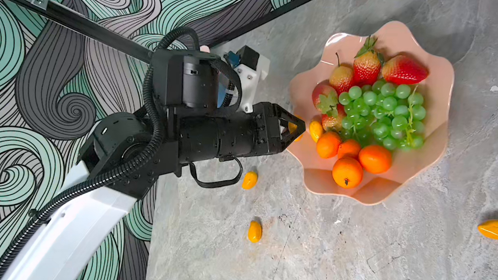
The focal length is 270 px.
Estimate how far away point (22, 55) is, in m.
0.640
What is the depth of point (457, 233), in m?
0.346
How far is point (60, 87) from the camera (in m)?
0.698
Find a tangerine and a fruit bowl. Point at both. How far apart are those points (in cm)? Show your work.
Tangerine: at (374, 156), depth ≈ 37.0 cm
Fruit bowl: at (396, 41), depth ≈ 38.7 cm
Gap across the image ≈ 15.6 cm
Depth gap = 38.7 − 37.0 = 1.7 cm
Straight-line distance = √(gap across the image² + depth gap²) = √(15.6² + 1.7²) = 15.7 cm
